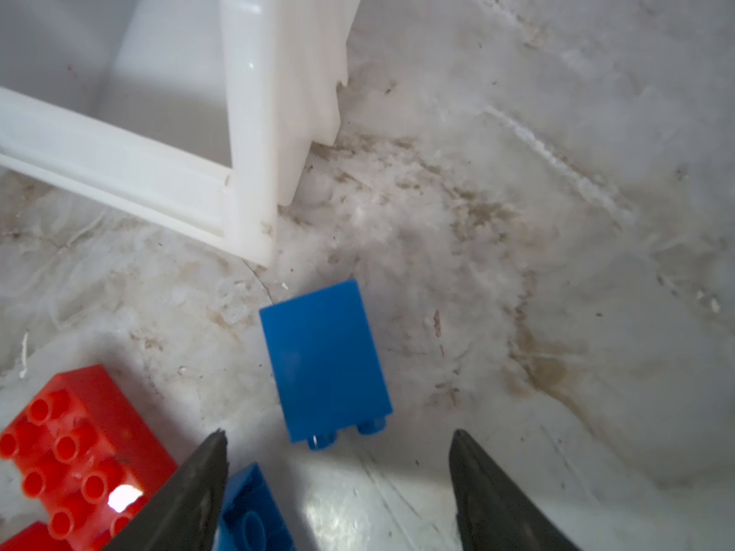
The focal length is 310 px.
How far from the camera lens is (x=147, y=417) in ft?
0.396

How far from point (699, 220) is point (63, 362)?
260mm

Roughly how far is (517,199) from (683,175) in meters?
0.061

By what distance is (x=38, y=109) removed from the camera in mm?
86

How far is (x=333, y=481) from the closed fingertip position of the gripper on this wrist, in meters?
0.035

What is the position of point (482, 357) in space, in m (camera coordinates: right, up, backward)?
(0.043, -0.029, -0.123)

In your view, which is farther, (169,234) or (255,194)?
(169,234)

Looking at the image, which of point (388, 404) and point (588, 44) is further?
point (588, 44)

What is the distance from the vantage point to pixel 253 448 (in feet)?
0.392

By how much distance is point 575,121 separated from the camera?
0.426 ft

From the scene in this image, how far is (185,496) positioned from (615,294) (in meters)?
0.150

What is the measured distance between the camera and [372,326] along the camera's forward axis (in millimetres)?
123

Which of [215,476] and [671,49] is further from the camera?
[671,49]

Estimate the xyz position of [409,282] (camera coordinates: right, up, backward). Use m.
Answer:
(0.016, -0.003, -0.124)

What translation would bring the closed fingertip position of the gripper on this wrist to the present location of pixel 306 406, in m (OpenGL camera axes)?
(-0.009, 0.012, 0.000)

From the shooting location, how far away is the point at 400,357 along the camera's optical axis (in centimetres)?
12.2

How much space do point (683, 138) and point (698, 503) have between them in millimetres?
123

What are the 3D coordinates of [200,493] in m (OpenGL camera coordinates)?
(-0.041, -0.051, -0.073)

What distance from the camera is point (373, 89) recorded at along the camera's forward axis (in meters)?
0.128

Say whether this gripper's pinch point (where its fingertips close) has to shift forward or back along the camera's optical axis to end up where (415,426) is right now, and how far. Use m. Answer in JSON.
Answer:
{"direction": "forward", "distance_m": 0.026}

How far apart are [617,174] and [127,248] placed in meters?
0.202

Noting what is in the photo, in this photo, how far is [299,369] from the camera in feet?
0.314

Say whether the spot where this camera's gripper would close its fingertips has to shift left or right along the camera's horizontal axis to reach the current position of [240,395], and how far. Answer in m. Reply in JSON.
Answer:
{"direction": "left", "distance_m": 0.042}

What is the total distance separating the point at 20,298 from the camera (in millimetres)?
124

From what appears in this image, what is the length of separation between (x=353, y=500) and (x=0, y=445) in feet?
0.426
